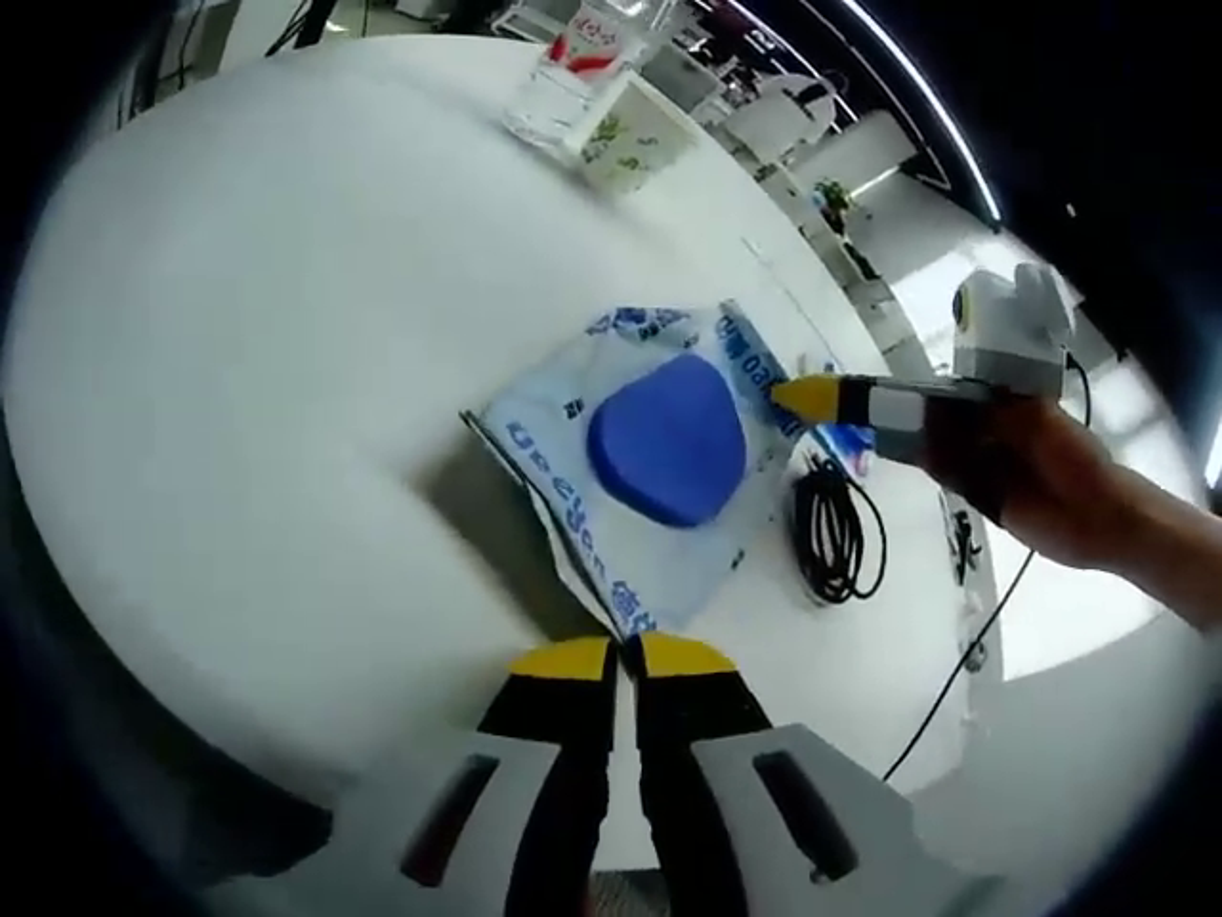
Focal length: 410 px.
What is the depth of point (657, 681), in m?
0.083
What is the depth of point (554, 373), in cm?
15.1
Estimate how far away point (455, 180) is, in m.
0.166
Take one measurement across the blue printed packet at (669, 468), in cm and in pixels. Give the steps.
Real size ~ 12.7 cm
Edge pixels: (578, 336), (736, 564)
Size in the image = sqrt((736 - 578)**2 + (564 - 336)**2) = 277 px
